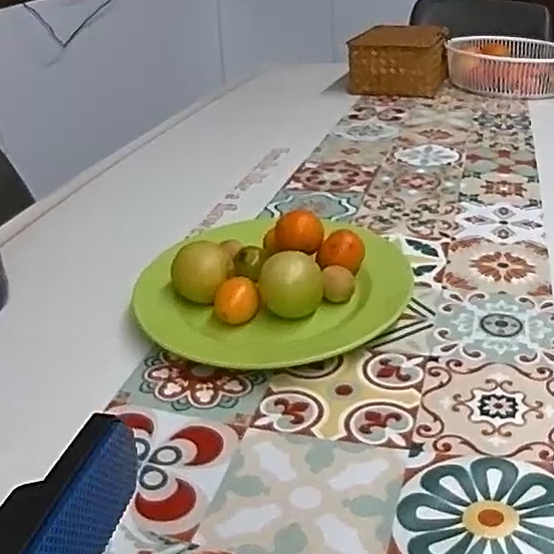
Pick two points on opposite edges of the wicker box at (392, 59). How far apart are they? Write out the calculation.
True span ≈ 17.0 cm
Opposite edges: (348, 59), (444, 61)
Span in the image = √((444 - 348)² + (61 - 59)²) = 96 px
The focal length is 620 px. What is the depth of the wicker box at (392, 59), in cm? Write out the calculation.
Distance from the camera = focal length × true span / span in the image = 620 × 17.0 / 96 = 109.8 cm
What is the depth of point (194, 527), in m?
0.29
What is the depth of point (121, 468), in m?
0.11
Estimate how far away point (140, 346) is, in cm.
43.8
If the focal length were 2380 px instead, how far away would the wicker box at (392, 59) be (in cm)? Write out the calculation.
Distance from the camera = focal length × true span / span in the image = 2380 × 17.0 / 96 = 421.5 cm
